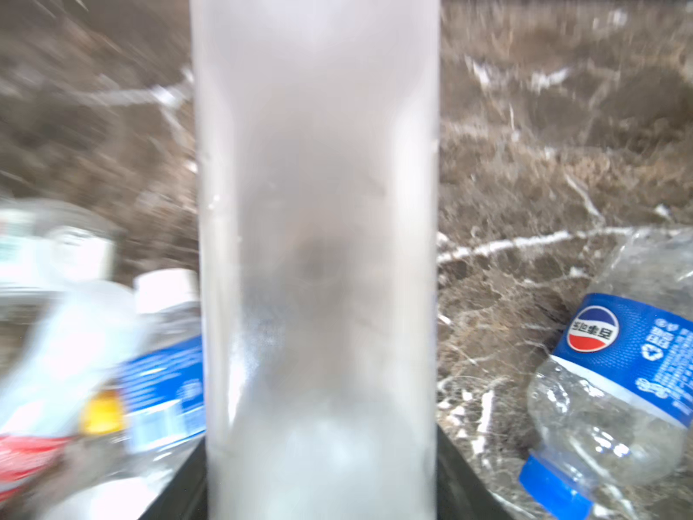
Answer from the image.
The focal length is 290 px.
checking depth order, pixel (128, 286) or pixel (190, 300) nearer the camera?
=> pixel (190, 300)
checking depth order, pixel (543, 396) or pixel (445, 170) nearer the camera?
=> pixel (543, 396)
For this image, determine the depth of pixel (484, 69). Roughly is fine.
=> approx. 0.23 m
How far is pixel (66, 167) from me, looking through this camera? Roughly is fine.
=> approx. 0.23 m
